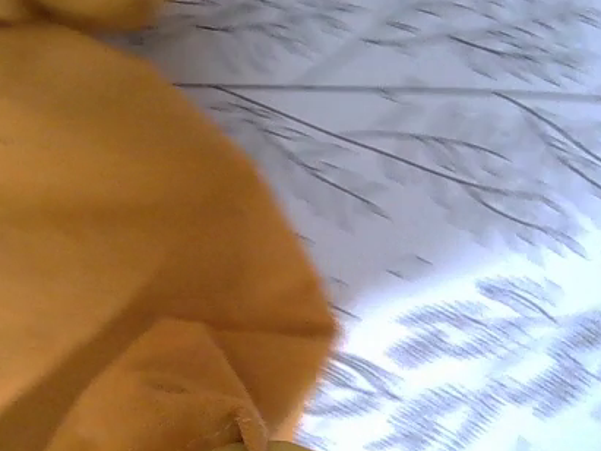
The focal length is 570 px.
Judging by eye, point (527,169) is 0.12 metres from the camera.
The distance from the camera to point (439,379) is 0.13 metres.
Point (316,84) sits 0.12 metres from the camera.
